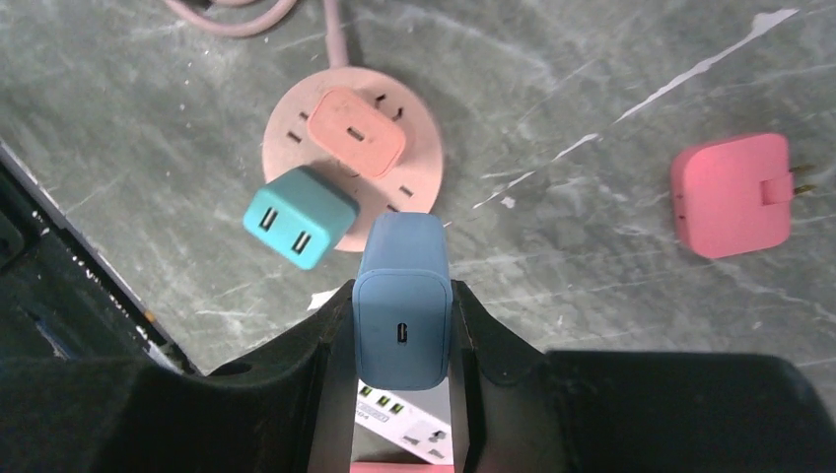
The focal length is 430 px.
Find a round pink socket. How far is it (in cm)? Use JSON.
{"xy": [409, 177], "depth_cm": 23.2}
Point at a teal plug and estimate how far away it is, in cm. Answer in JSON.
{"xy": [300, 218], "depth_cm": 19.1}
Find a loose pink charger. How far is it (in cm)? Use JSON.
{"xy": [731, 193], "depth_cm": 23.3}
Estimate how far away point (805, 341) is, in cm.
27.1
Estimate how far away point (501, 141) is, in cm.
25.2
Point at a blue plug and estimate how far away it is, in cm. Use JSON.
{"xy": [402, 330], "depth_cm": 12.1}
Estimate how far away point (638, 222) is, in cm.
25.9
